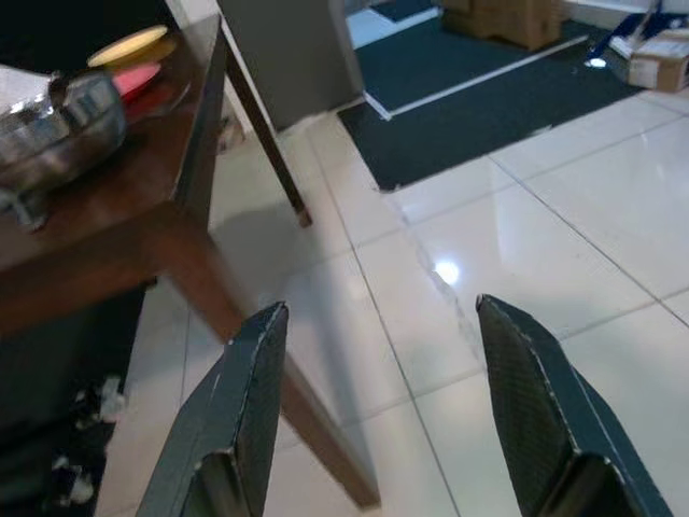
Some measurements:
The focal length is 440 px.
The spot at (251, 369) lies at a distance from the yellow plate @ (128, 45) of about 119.1 cm.
The spot at (376, 288) and the spot at (631, 289) sit about 57.9 cm from each other.
In the real scene, the spot at (81, 105) and the spot at (420, 283) are separated by 87.0 cm, point to point.
Behind the spot at (81, 105), at a greater camera distance, sits the yellow plate @ (128, 45), by 62.9 cm.
The spot at (251, 369) lies at roughly 7.9 cm from the camera.
Measured from the camera, the spot at (420, 283) is 112.7 cm away.
